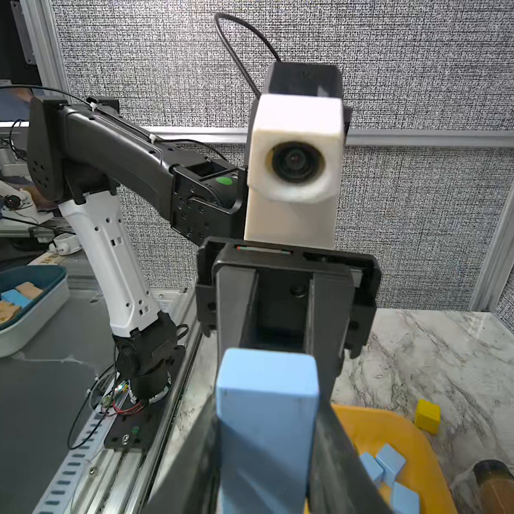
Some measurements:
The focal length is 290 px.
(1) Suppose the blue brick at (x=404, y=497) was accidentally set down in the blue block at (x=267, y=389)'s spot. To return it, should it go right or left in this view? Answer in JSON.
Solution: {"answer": "right"}
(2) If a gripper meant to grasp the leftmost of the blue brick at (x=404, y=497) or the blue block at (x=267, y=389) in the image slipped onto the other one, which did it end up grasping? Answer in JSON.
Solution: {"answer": "the blue brick"}
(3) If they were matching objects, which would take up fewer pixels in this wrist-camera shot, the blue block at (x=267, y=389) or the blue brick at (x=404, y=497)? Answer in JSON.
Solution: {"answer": "the blue brick"}
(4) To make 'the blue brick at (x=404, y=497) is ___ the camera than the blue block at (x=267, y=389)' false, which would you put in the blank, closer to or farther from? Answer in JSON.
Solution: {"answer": "closer to"}
